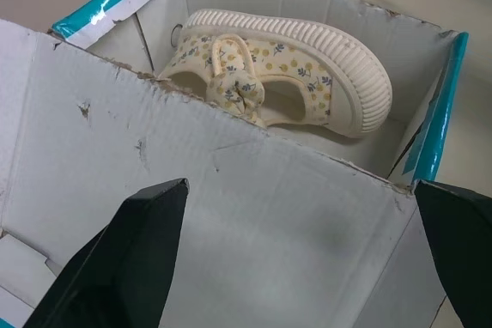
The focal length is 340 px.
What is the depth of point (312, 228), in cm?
14.5
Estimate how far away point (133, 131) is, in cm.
15.9
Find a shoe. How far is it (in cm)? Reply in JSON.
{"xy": [233, 55], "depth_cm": 22.0}
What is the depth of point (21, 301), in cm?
18.4
